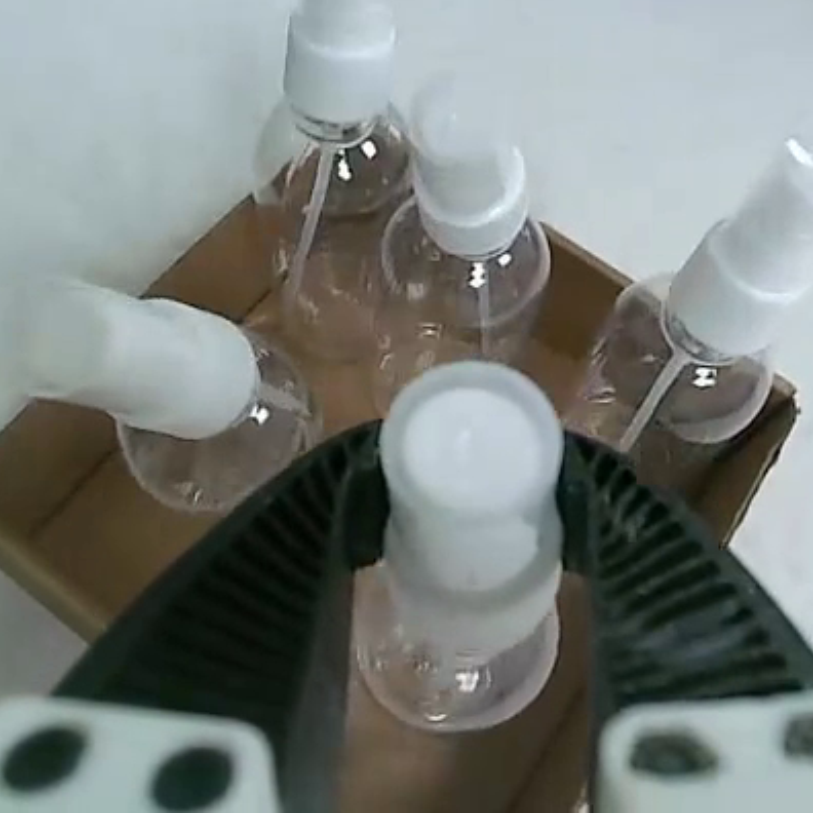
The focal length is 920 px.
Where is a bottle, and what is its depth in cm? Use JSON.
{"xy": [462, 249], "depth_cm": 18.9}
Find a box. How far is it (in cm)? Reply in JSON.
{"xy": [48, 504], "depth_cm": 25.7}
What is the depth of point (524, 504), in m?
0.119
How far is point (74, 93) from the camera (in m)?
0.329
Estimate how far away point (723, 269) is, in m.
0.175
